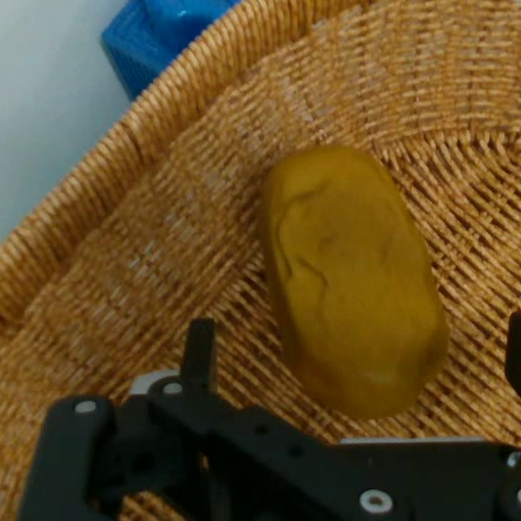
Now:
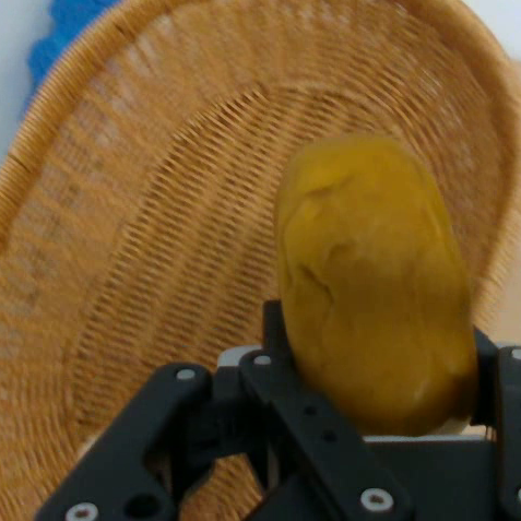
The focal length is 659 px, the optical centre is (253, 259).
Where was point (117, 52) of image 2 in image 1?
[335, 15]
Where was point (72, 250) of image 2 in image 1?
[152, 291]
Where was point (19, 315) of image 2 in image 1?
[40, 374]
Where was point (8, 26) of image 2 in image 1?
out of view
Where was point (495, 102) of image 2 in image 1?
out of view
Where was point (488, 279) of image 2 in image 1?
out of view
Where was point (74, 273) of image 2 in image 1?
[143, 327]
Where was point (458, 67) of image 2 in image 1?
out of view
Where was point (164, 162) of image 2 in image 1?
hidden
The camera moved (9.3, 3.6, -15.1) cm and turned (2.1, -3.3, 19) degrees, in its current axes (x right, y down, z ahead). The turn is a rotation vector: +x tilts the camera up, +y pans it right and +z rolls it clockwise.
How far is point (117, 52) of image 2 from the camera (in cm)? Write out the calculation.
Match in image 1: (335, 15)
Lens distortion: small
With the camera's turn undone = (335, 15) rotated by (-2.1, 3.3, -19) degrees = (292, 21)
Shift in x = 292 − 117 = 175 px
Pixels from centre = 292 − 253 = 39 px
Depth = (focal length × move right − pixels from centre × move ahead) ÷ shift = (659 × 9.3 − 39 × (-15.1)) ÷ 175 = (6128.7 − (-588.9)) ÷ 175 = 6717.6 ÷ 175 = 38.4 cm
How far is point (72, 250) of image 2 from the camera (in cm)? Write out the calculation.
Match in image 1: (152, 291)
Lens distortion: small
With the camera's turn undone = (152, 291) rotated by (-2.1, 3.3, -19) degrees = (209, 339)
Shift in x = 209 − 72 = 137 px
Pixels from centre = 209 − 253 = -44 px
Depth = (focal length × move right − pixels from centre × move ahead) ÷ shift = (659 × 9.3 − (-44) × (-15.1)) ÷ 137 = (6128.7 − 664.4) ÷ 137 = 5464.3 ÷ 137 = 39.9 cm
